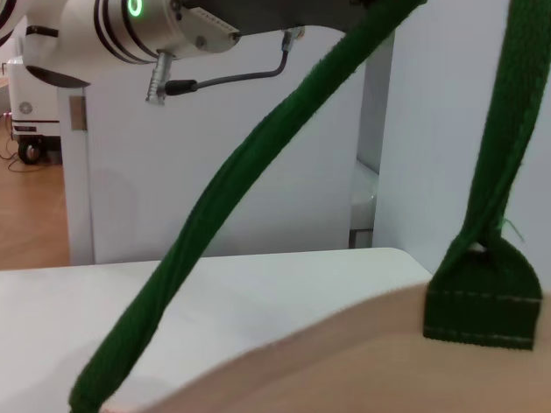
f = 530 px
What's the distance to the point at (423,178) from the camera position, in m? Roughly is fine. 0.75 m
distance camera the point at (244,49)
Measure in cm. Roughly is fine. 70 cm
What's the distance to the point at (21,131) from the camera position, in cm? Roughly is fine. 263 cm
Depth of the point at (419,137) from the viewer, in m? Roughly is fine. 0.76 m
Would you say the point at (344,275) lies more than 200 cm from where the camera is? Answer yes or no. no
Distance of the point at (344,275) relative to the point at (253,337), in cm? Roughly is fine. 19 cm
